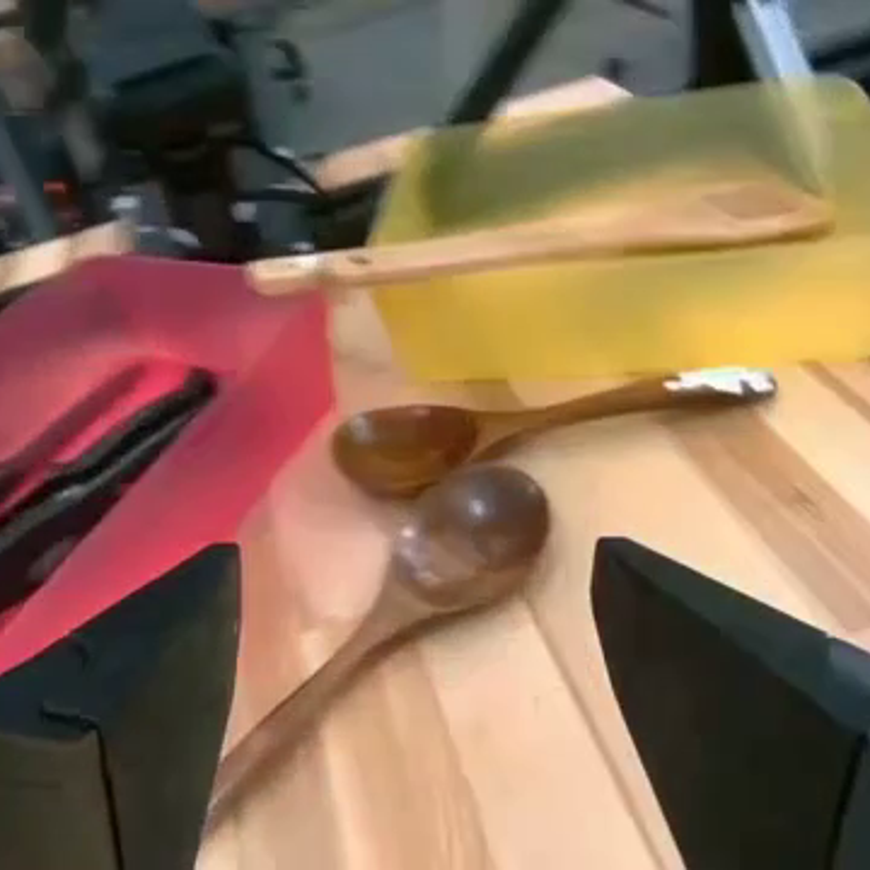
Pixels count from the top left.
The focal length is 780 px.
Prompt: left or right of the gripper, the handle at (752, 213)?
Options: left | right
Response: right

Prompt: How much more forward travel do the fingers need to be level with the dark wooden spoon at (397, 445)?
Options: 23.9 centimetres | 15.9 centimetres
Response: 23.9 centimetres

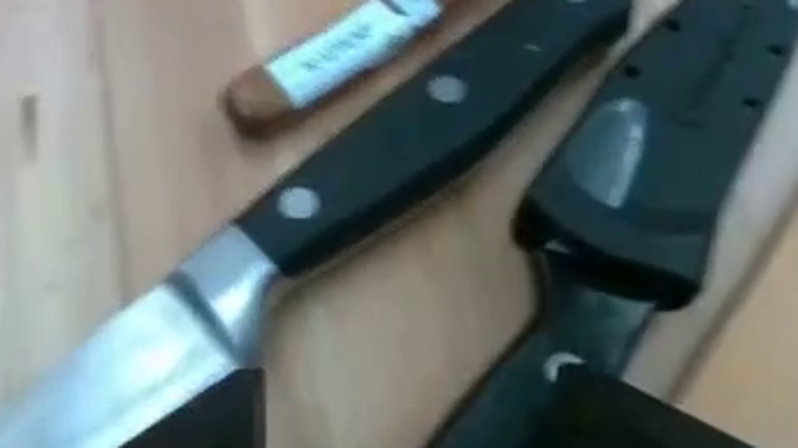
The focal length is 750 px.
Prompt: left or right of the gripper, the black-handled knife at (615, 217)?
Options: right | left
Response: right

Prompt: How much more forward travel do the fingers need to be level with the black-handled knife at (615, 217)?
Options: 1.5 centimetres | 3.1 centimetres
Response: 3.1 centimetres

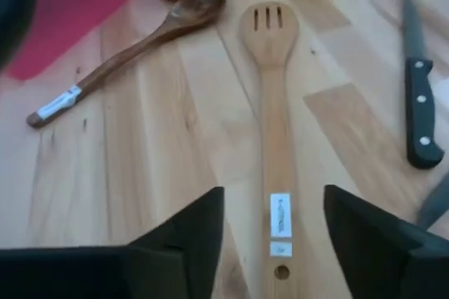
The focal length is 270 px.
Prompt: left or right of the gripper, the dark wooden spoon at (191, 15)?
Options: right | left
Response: left

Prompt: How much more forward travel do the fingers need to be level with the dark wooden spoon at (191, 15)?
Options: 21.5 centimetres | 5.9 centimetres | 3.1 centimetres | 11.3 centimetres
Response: 21.5 centimetres

